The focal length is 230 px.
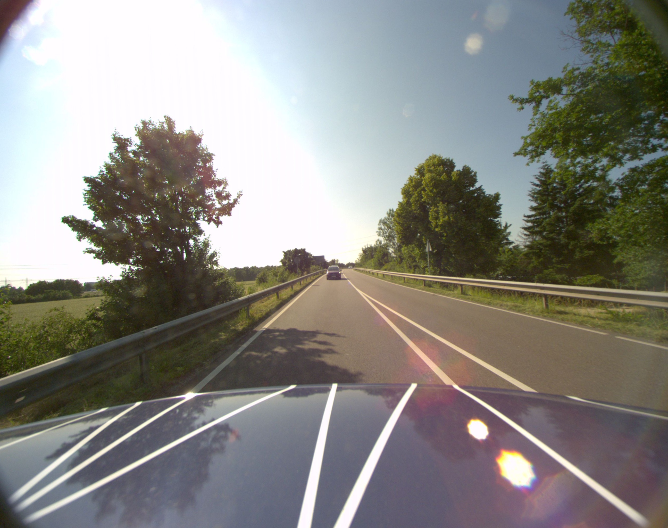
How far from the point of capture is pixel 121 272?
7979mm

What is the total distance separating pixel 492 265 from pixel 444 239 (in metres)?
4.02

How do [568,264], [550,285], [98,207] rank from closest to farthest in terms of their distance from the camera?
[98,207] < [550,285] < [568,264]

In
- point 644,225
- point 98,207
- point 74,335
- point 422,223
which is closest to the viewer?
point 74,335

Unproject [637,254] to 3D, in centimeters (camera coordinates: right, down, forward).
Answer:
(898, -36, 697)

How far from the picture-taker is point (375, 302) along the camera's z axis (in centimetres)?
1041

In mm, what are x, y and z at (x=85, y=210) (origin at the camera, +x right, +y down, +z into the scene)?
(-7422, -1660, 6979)

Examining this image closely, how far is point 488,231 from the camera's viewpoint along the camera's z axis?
55.0 feet

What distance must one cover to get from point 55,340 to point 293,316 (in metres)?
5.89

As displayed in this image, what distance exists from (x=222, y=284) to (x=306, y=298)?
4.38m

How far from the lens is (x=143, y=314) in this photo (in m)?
7.03

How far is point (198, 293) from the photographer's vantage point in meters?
7.96

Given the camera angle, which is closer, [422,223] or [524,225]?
[422,223]

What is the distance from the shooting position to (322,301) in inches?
440

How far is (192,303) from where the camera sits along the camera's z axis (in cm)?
835

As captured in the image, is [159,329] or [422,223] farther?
[422,223]

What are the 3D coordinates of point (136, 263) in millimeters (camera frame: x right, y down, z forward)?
(-6439, -109, 7612)

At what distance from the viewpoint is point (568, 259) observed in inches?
1145

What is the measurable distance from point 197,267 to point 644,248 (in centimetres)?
1413

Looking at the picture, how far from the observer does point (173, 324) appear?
270 inches

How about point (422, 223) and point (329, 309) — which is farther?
point (422, 223)

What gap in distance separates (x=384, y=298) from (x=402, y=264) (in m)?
18.4

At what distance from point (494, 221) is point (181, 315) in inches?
777
